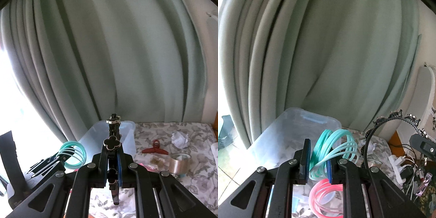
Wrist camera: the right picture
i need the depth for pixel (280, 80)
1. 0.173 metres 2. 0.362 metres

2

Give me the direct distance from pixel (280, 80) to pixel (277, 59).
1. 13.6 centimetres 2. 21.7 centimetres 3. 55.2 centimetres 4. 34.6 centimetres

1

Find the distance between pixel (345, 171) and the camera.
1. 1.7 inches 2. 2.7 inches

2

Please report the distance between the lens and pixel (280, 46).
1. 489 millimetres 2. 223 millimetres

2

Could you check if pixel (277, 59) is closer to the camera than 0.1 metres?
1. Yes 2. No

2

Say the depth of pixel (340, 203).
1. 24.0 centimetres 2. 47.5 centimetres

1

